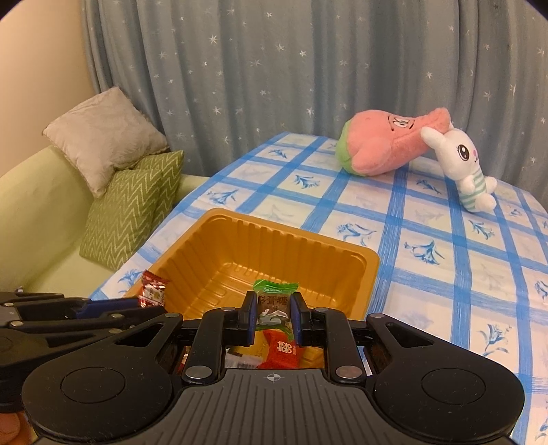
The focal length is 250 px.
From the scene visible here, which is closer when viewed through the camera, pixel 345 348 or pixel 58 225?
pixel 345 348

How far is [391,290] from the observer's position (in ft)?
0.93

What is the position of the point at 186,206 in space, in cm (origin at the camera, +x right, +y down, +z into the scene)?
(-15.6, -5.5, 44.6)

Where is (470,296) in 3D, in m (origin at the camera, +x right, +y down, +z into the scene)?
(0.259, 0.077, 0.256)

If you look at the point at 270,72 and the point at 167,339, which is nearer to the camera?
the point at 167,339

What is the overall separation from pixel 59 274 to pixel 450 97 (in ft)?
4.77

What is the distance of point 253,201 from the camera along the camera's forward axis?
0.44m

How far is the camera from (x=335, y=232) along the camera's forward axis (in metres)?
0.37

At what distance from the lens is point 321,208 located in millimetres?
415

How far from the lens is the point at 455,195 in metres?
0.43

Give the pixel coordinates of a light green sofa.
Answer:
[38, 212]

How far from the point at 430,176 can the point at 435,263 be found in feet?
0.94

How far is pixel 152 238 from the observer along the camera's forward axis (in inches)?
15.02

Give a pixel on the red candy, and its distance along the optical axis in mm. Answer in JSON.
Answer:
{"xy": [152, 291], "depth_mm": 175}

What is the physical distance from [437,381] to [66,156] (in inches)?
45.19

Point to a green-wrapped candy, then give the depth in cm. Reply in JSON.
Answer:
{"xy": [274, 300], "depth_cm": 13.1}

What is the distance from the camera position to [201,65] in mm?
701

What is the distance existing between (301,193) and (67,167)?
958 mm

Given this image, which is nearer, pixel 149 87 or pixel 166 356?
pixel 166 356

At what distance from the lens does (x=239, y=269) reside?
12.97 inches
